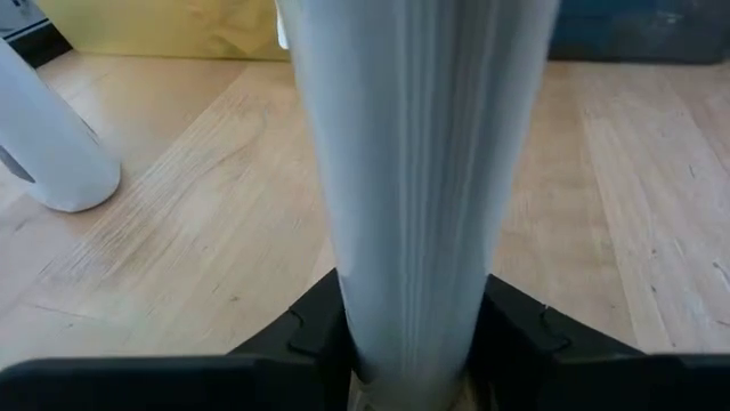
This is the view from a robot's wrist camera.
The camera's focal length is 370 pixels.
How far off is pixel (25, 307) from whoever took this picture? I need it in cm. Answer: 13.0
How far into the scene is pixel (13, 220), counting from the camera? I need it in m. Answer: 0.160
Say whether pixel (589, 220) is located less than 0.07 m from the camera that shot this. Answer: no
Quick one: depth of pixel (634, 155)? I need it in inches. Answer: 6.0
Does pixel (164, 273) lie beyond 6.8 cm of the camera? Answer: yes
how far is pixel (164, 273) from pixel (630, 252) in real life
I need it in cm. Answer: 16.4
